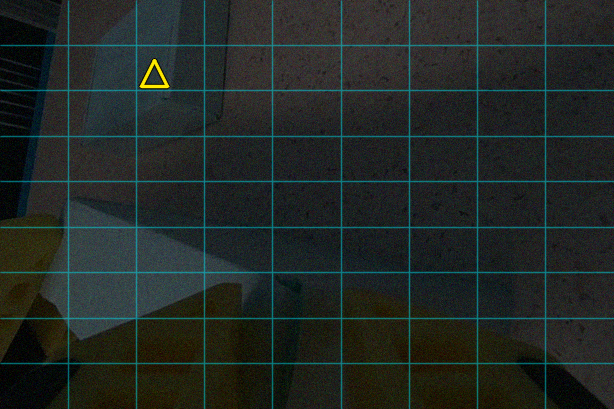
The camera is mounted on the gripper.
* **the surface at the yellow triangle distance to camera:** 12.0 inches
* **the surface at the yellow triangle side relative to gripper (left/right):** Left
